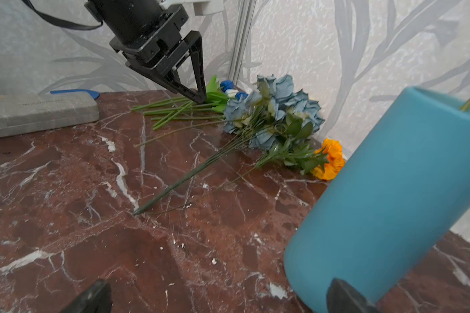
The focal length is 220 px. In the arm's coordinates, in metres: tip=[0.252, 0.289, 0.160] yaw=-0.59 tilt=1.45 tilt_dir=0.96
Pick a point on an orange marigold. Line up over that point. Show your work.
Orange marigold: pixel (332, 148)
Going straight down, the gripper lands: below the image
Error right in the image ≈ 0.245 m
Error up in the image ≈ 0.318 m
Image right, in the arm's axes = (cos(yaw), sin(yaw)) = (cos(-0.59), sin(-0.59)) = (0.831, -0.556)
Image up, in the arm's axes = (-sin(yaw), cos(yaw)) = (0.556, 0.831)
Move = error right × image right + error up × image up = 0.245 × (0.831, -0.556) + 0.318 × (0.556, 0.831) = (0.380, 0.128) m
New position = tip + move = (0.252, 0.289) + (0.380, 0.128) = (0.632, 0.417) m
Length of the move = √(0.380² + 0.128²) = 0.401 m
Lined up already (within 0.02 m)? 0.401 ≥ 0.02, so no
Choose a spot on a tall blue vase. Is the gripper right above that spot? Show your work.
Tall blue vase: pixel (434, 153)
Going straight down, the gripper lands: below the image
Error right in the image ≈ 0.136 m
Error up in the image ≈ 0.072 m
Image right, in the arm's axes = (cos(yaw), sin(yaw)) = (cos(-0.59), sin(-0.59)) = (0.831, -0.556)
Image up, in the arm's axes = (-sin(yaw), cos(yaw)) = (0.556, 0.831)
Move = error right × image right + error up × image up = 0.136 × (0.831, -0.556) + 0.072 × (0.556, 0.831) = (0.153, -0.016) m
New position = tip + move = (0.252, 0.289) + (0.153, -0.016) = (0.405, 0.273) m
Length of the move = √(0.153² + (-0.016)²) = 0.154 m
Lined up (within 0.02 m)? 0.154 ≥ 0.02, so no
